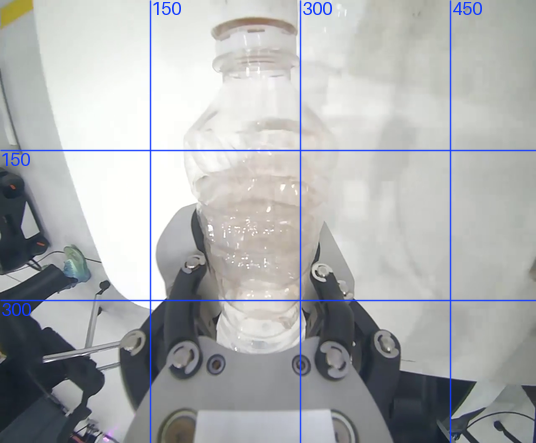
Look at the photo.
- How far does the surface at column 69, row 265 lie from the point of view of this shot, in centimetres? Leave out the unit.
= 127.2
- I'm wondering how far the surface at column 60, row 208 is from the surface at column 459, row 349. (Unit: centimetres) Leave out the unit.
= 176.6
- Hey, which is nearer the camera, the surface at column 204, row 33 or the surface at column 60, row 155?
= surface at column 204, row 33
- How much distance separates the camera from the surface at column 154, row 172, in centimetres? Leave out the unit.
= 17.7
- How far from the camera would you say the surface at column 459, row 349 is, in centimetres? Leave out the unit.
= 16.8
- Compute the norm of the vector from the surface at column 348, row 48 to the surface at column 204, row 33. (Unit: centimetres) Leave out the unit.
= 9.2
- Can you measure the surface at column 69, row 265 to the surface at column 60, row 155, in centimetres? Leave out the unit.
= 73.1
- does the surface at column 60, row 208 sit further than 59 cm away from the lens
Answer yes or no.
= Yes
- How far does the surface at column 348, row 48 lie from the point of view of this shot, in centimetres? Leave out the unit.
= 10.9
